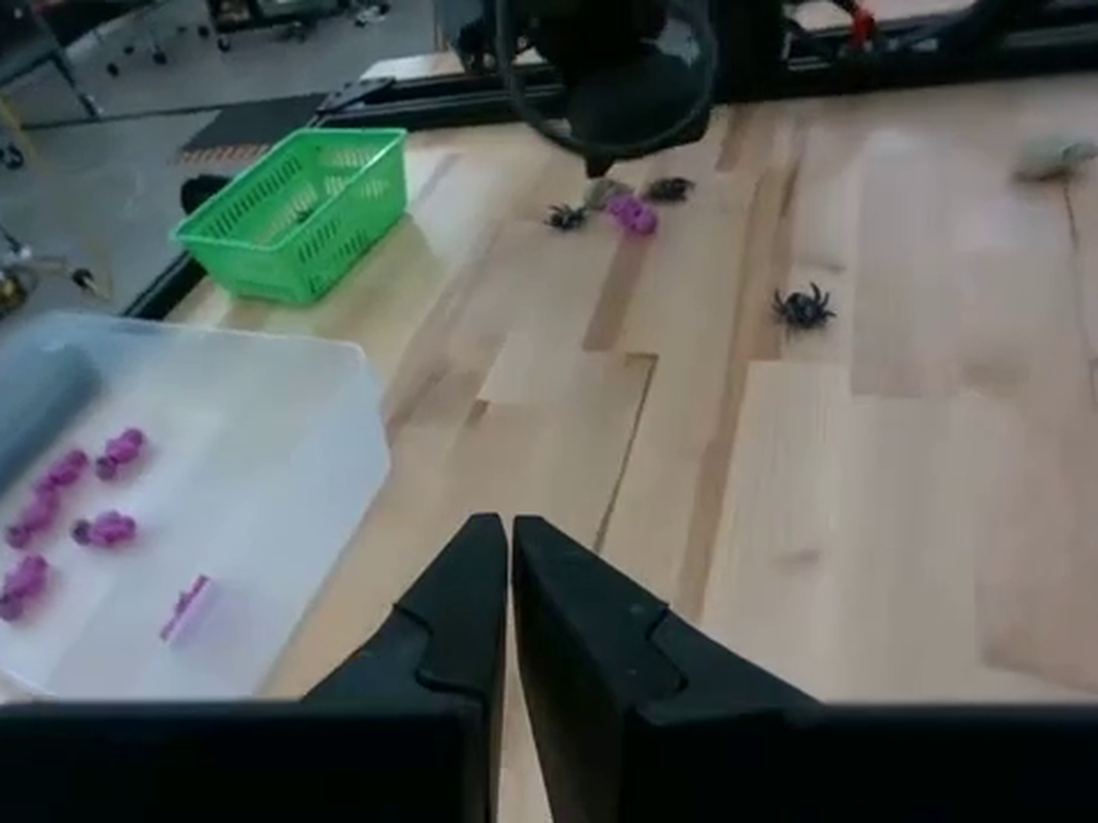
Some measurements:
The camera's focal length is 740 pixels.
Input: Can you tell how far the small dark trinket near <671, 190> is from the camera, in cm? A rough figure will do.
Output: It's 48 cm away.
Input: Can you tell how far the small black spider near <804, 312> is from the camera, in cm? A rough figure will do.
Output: It's 37 cm away.
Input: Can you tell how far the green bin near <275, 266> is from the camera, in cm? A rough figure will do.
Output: It's 47 cm away.
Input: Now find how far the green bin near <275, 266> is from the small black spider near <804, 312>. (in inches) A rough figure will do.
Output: My estimate is 12 in.
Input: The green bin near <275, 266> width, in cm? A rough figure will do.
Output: I'd say 17 cm.
